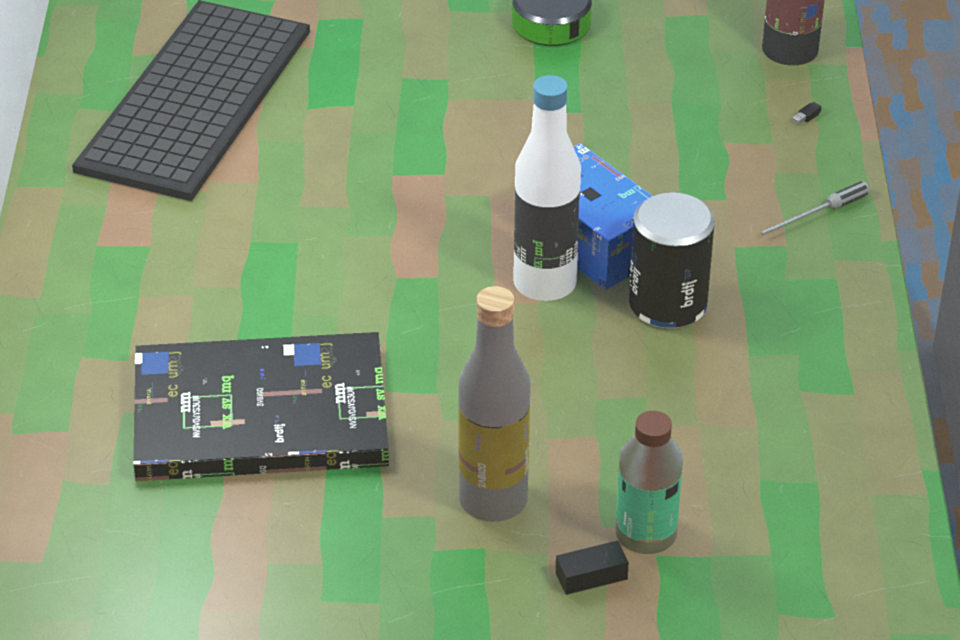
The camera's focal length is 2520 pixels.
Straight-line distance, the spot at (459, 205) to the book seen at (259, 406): 1.2 ft.
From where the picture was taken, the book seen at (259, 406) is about 7.4 ft away.
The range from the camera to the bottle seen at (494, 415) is 6.8 ft.
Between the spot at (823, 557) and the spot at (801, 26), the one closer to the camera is the spot at (823, 557).
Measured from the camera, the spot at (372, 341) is 7.6 ft away.
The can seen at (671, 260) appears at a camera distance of 7.5 ft.
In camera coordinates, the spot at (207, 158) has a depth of 8.3 ft.
